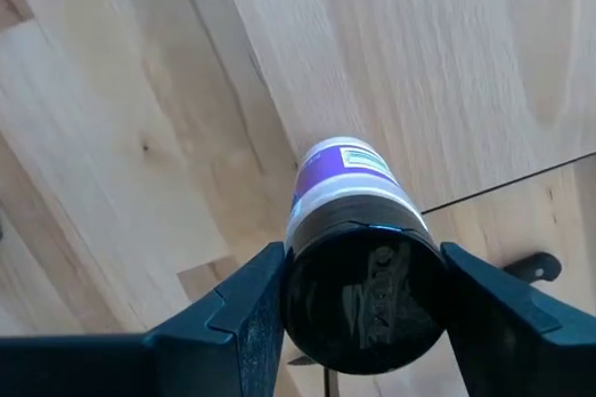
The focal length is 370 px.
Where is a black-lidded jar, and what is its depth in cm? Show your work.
Position in the image: (362, 292)
Edges: (287, 255), (440, 255)
Span in pixels = 440 − 287 = 153 px
Real span ≈ 3.8 cm
Depth = focal length × real span ÷ span in pixels = 370 × 3.8 ÷ 153 = 9.2 cm
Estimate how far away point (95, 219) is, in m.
0.250
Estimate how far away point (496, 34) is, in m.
0.184
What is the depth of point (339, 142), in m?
0.184
